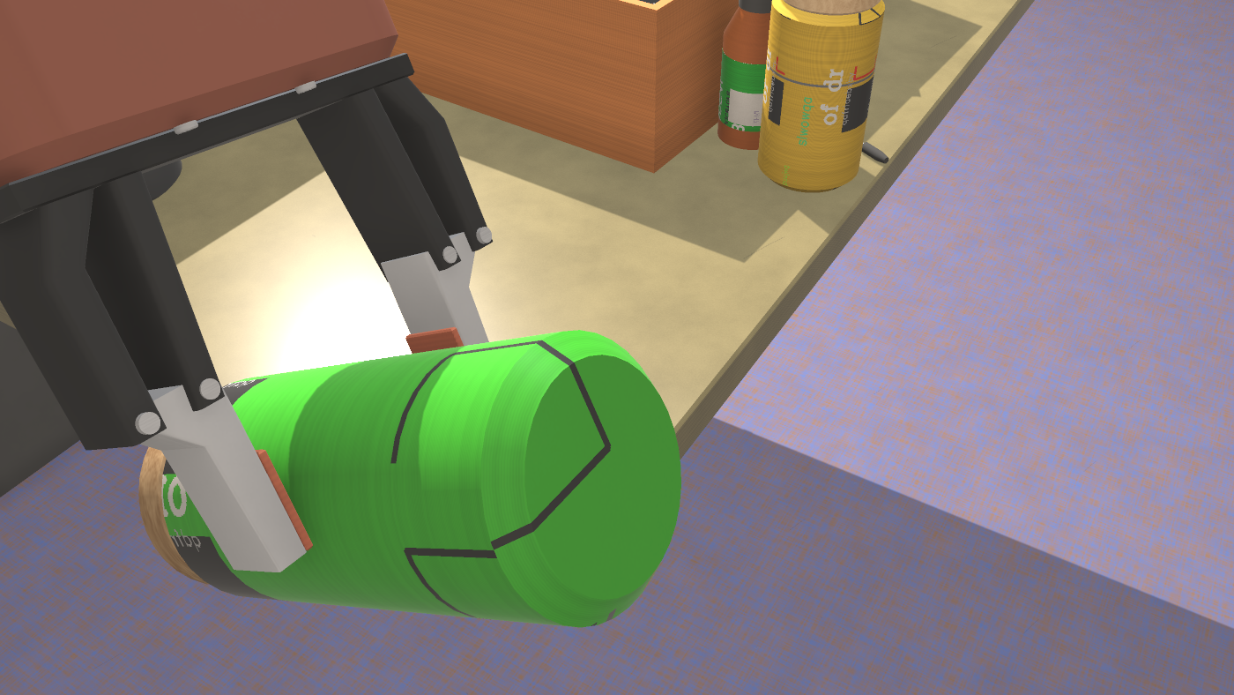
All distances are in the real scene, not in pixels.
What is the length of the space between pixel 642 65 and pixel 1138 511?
110.5 cm

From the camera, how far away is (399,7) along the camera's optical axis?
31.74 inches

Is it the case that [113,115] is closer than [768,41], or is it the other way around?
[113,115]

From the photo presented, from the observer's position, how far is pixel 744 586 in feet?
4.450

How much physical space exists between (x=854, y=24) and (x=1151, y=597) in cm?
101.9

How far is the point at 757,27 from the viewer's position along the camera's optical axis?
28.25 inches

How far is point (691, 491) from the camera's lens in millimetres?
1481

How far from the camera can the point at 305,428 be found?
0.809ft

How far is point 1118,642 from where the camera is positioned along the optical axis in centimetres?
128.9

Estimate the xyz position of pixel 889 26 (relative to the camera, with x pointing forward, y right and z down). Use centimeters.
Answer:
(93.4, 24.3, -28.6)

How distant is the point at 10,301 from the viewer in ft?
0.693

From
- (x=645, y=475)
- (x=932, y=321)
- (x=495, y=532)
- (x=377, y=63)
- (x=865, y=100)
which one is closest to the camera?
(x=495, y=532)

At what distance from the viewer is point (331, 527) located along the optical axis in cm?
23.5

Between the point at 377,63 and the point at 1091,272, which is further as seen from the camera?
the point at 1091,272

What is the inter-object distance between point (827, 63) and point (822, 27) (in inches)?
0.94

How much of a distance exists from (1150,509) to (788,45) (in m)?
1.090

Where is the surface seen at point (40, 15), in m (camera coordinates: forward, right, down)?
(0.198, -0.109, -0.063)
